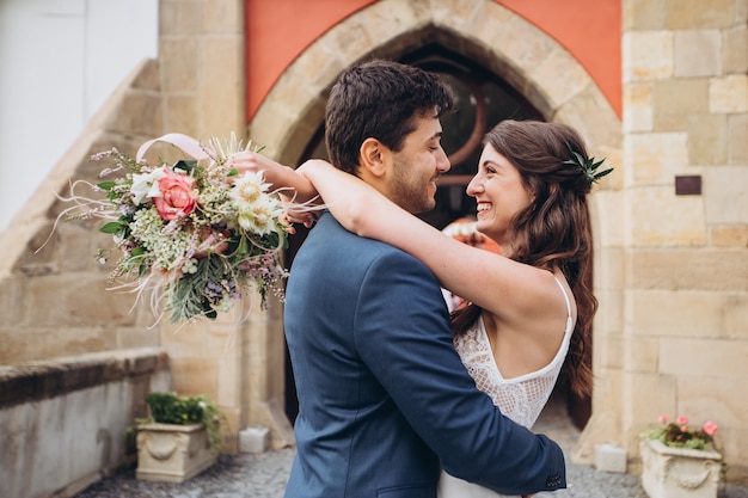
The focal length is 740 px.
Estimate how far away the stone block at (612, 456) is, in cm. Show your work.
Endpoints: (594, 458), (627, 458)
Actual span ≈ 22.6 cm
Span in pixels = 627 - 594 = 33 px
Distance from the camera = focal length · actual span / span in pixels = 740 · 22.6 / 33 = 506.8 cm
